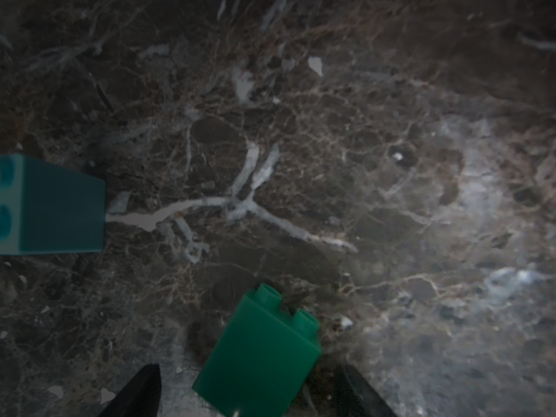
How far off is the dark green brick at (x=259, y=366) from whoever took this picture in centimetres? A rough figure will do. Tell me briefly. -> The dark green brick at (x=259, y=366) has a depth from the camera of 9 cm.
